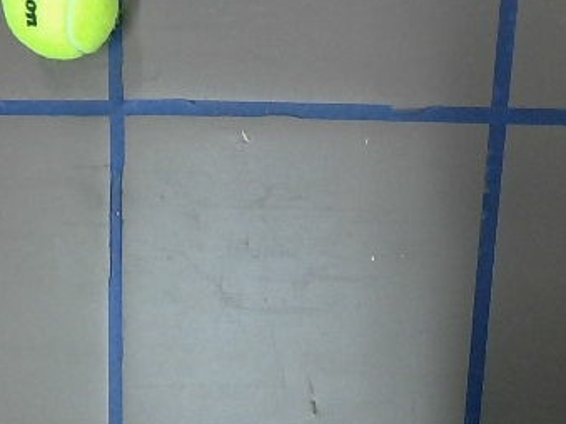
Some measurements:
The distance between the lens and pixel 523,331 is 0.487 metres.
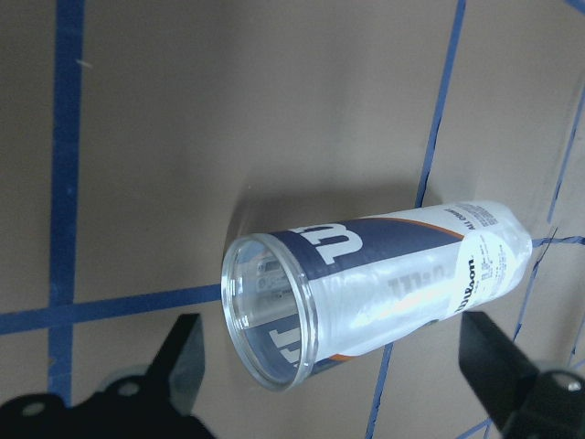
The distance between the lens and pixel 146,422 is 0.085 metres.
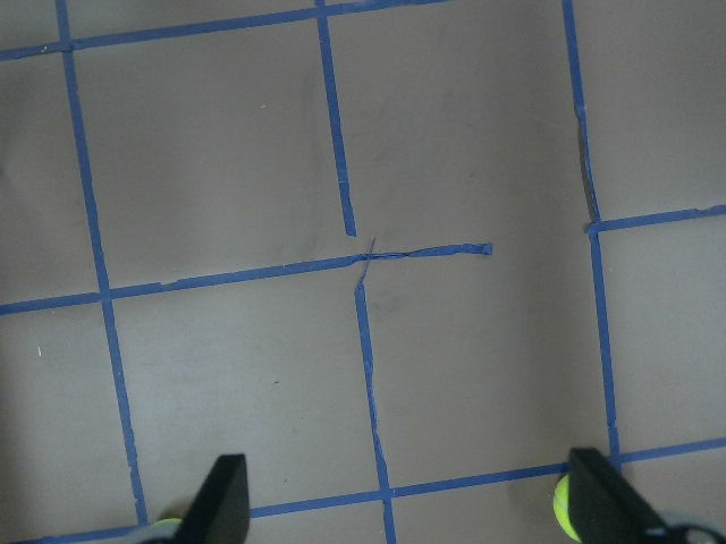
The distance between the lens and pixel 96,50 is 0.495 metres.
